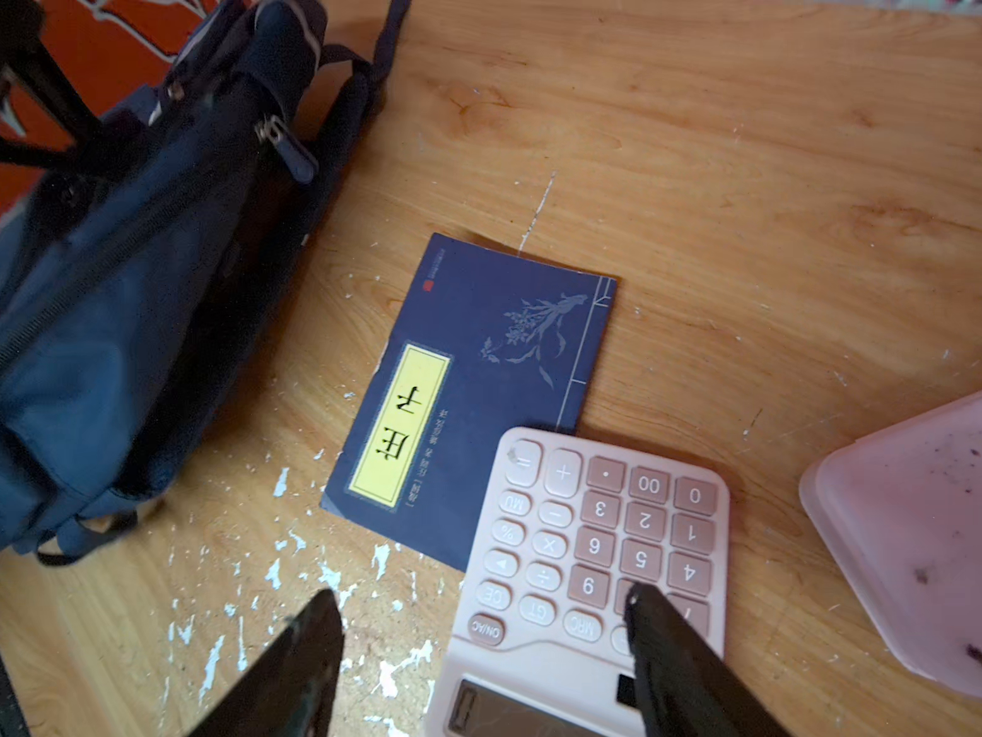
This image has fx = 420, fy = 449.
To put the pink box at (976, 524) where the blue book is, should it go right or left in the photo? left
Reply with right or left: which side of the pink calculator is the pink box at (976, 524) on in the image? right
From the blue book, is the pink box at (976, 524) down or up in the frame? down
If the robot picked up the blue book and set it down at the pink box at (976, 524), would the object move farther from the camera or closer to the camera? closer
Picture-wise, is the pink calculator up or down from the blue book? down
